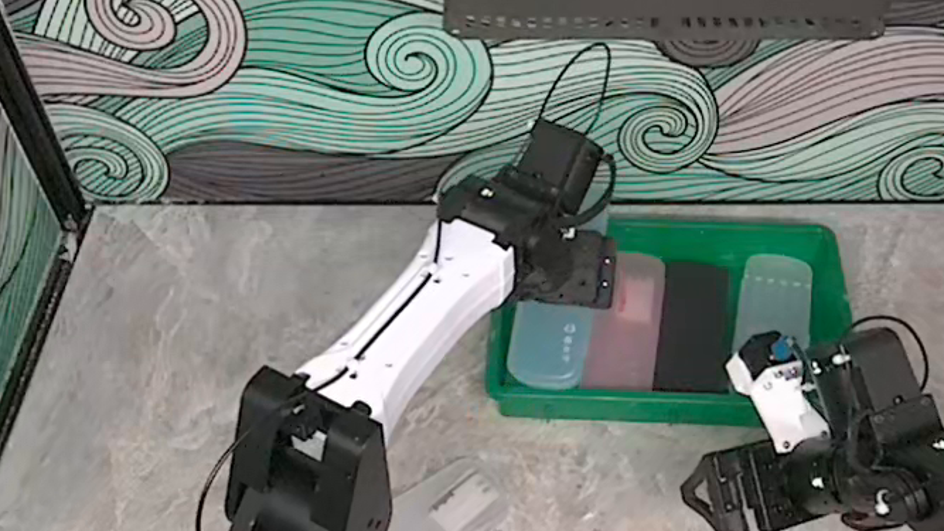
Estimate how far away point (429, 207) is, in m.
1.246
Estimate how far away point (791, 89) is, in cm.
116.3
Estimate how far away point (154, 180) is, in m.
1.255
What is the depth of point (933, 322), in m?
1.138
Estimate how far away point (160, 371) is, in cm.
108.8
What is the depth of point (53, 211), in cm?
124.5
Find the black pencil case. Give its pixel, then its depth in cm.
(692, 324), 110.6 cm
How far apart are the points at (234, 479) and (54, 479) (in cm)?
45.0
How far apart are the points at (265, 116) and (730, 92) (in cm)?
53.3
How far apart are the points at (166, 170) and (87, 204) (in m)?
0.110
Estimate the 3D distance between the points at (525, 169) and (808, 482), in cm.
32.0
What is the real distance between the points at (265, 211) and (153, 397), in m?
0.292
